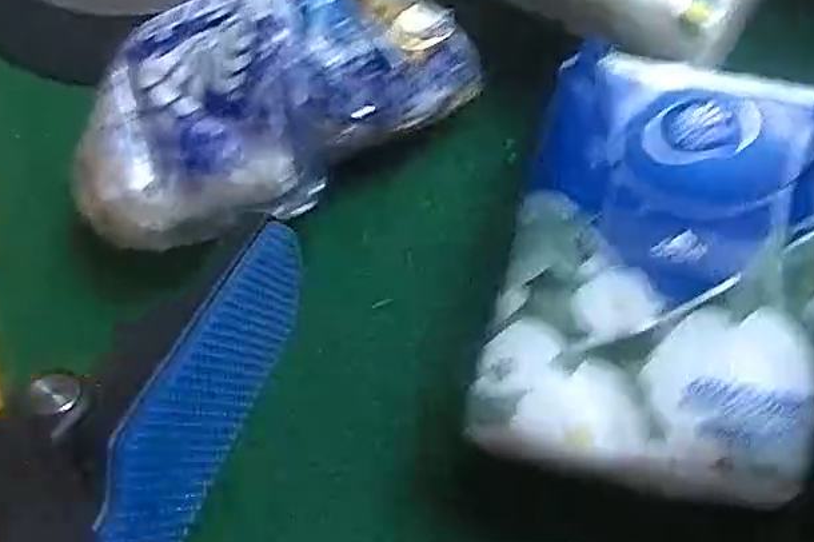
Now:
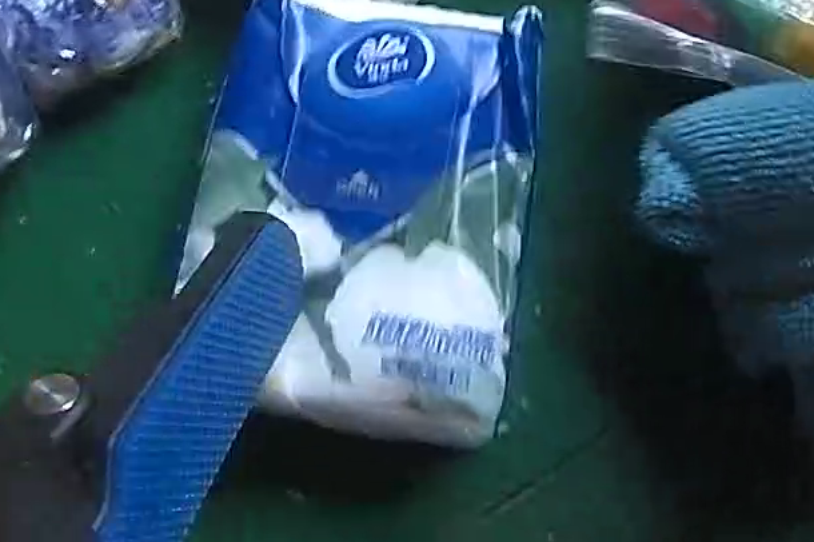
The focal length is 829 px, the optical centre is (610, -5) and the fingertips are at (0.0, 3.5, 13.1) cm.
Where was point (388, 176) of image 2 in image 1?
[710, 241]
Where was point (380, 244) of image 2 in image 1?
[703, 308]
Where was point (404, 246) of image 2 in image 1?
[729, 310]
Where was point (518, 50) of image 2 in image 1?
out of view
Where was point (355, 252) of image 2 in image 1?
[675, 315]
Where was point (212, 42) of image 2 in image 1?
[513, 103]
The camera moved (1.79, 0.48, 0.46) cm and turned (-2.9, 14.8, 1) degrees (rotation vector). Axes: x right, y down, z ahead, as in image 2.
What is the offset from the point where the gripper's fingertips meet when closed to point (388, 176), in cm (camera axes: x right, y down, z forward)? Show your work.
Same point in image 1: (710, 241)
Lens distortion: too large to triangulate
Depth ≈ 12.1 cm
Right of the camera ≈ -3.4 cm
Down from the camera ≈ 2.8 cm
From the fingertips = (right, down, depth) - fingertips = (-3.4, 2.8, 12.1) - (0.0, 3.5, 13.1) = (-3.4, -0.7, -1.0) cm
Between the fingers? maybe
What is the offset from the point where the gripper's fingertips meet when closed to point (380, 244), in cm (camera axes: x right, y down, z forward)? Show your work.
Same point in image 1: (703, 308)
Lens distortion: too large to triangulate
Depth ≈ 11.6 cm
Right of the camera ≈ -3.4 cm
Down from the camera ≈ 3.7 cm
From the fingertips = (right, down, depth) - fingertips = (-3.4, 3.7, 11.6) - (0.0, 3.5, 13.1) = (-3.4, 0.2, -1.5) cm
Between the fingers? maybe
